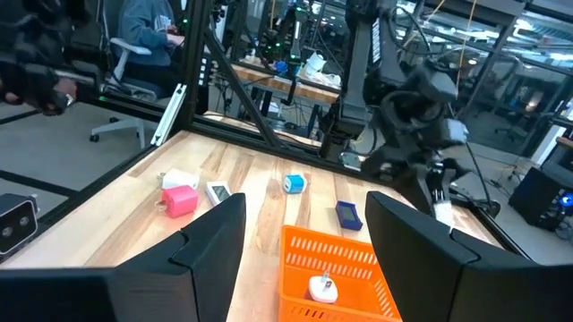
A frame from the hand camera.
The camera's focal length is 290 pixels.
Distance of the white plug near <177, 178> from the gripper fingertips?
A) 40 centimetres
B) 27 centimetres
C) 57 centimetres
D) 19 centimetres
A
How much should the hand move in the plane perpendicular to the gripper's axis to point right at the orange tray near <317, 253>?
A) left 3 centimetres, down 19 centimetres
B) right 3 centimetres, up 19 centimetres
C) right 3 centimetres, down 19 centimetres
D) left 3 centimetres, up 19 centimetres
C
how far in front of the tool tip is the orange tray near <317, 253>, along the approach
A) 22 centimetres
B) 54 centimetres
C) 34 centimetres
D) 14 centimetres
A
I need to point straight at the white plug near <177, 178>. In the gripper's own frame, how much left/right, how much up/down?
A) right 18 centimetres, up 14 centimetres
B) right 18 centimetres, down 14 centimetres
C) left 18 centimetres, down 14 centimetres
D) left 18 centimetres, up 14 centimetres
C
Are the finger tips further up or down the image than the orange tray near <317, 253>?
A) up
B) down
A
